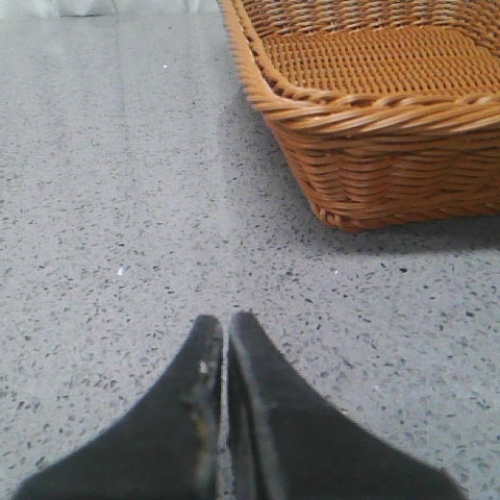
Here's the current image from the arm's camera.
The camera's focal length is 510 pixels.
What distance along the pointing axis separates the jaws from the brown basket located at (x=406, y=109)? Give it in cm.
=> Roughly 7.0 cm ahead of the tips.
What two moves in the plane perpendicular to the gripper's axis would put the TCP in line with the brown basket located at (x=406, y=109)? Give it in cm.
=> Move 6.0 cm to the right and 5.0 cm up.
